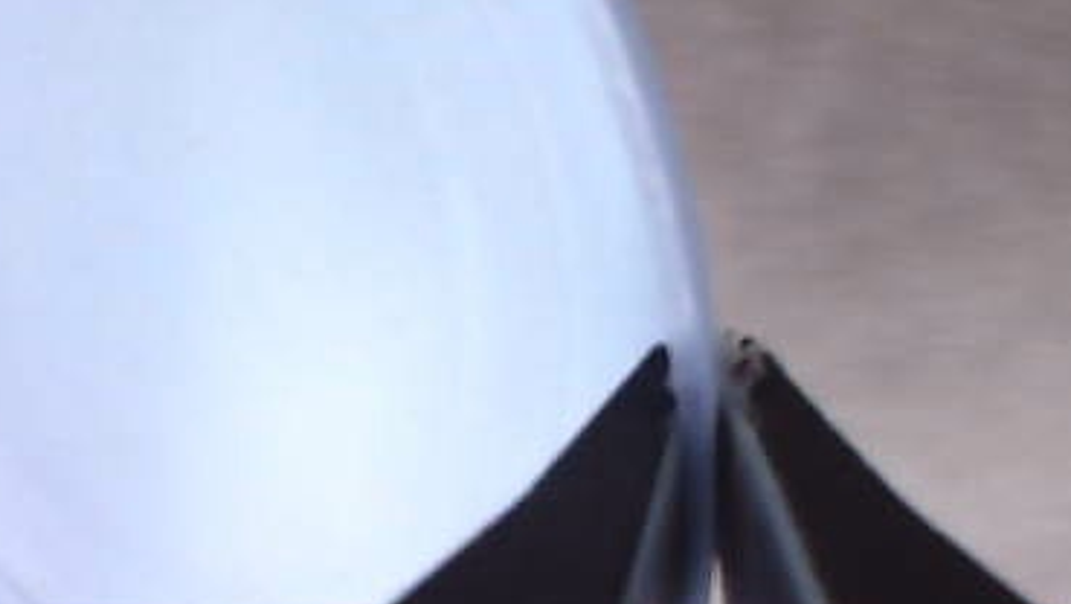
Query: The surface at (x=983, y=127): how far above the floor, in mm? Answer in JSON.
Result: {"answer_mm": 0}
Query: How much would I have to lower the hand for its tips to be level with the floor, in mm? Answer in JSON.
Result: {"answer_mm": 157}
